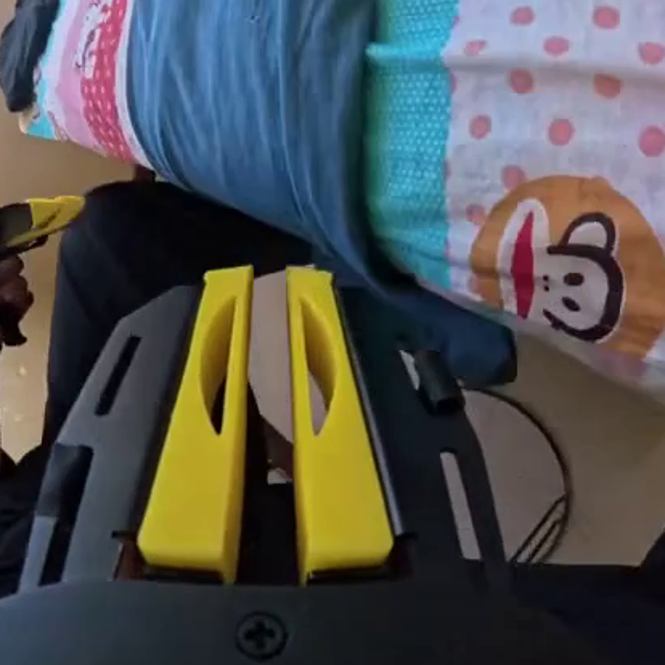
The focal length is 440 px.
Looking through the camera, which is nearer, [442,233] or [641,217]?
[641,217]

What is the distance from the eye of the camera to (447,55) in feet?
0.428

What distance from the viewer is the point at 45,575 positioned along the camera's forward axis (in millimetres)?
52

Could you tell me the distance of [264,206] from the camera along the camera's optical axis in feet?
0.798

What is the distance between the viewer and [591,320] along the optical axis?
0.449ft

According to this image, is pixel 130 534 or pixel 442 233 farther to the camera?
pixel 442 233

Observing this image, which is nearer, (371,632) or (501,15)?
(371,632)

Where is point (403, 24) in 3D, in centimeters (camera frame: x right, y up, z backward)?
(3.1, 11.3, -14.2)

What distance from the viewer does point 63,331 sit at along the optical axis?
401mm

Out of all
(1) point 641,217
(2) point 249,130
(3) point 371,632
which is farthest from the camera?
(2) point 249,130

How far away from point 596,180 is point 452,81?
2.28 inches

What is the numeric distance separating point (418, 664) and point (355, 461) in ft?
0.113

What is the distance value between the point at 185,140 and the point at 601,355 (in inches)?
10.30

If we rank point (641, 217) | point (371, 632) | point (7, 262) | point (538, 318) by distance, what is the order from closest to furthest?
point (371, 632), point (641, 217), point (538, 318), point (7, 262)

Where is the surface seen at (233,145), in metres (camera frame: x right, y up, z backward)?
(-0.053, 0.103, -0.228)

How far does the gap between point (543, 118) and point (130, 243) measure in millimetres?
359

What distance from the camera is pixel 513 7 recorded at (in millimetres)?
113

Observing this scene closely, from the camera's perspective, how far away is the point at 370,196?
18.1 centimetres

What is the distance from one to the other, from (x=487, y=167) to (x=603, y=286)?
53 mm

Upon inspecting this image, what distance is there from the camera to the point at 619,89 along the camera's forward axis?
0.101 m

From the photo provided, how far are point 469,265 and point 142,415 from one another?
0.126 metres

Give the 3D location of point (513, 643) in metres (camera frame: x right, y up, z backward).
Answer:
(0.025, -0.040, -0.049)

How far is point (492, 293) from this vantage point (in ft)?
0.528
